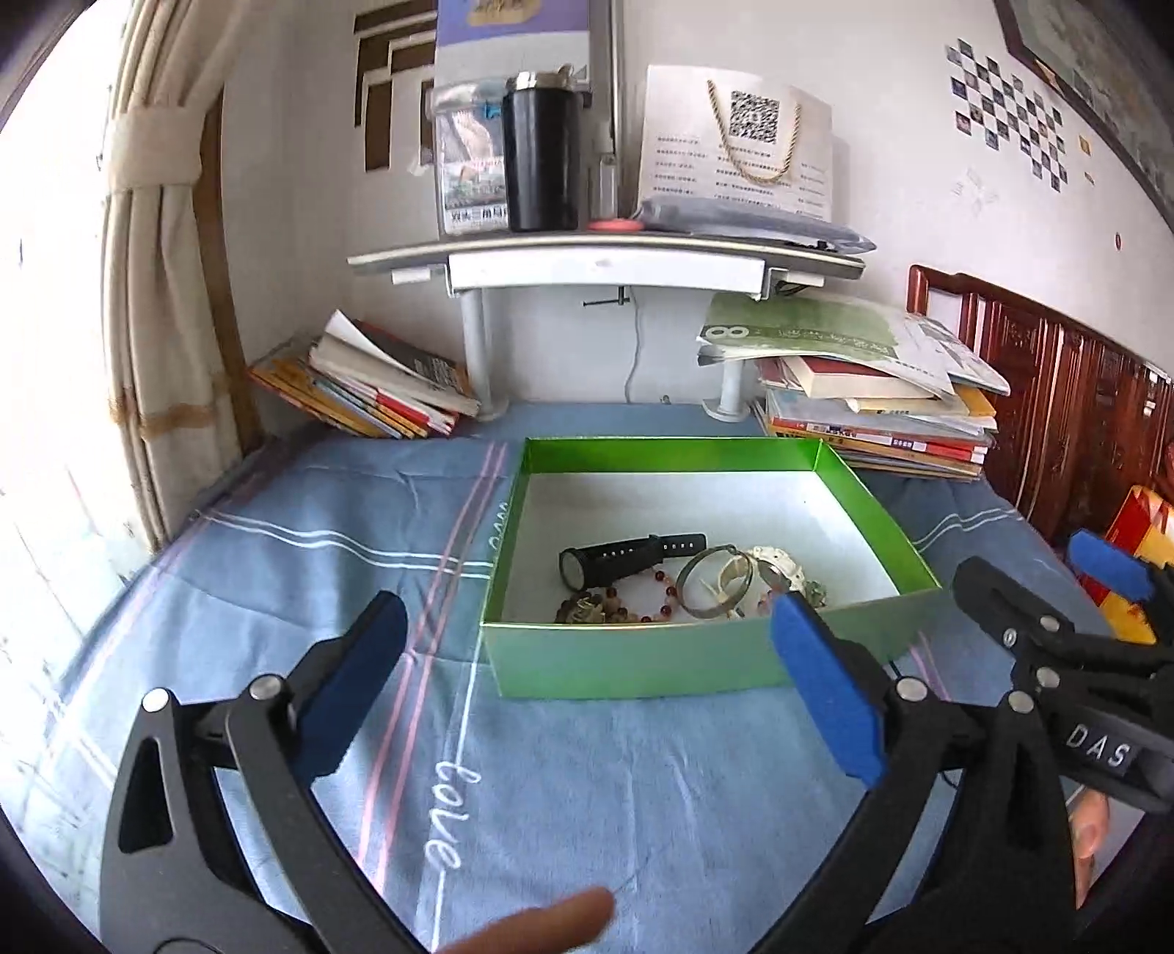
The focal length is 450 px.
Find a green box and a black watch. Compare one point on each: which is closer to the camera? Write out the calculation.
Green box: pixel (789, 488), depth ~ 39.9 cm
Black watch: pixel (585, 568), depth ~ 30.8 cm
Comparison: 30.8 < 39.9
Closer to the camera: black watch
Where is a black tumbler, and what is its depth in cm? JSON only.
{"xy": [540, 107], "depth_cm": 29.6}
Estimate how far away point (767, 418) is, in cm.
53.6
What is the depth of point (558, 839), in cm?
16.8
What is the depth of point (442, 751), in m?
0.210
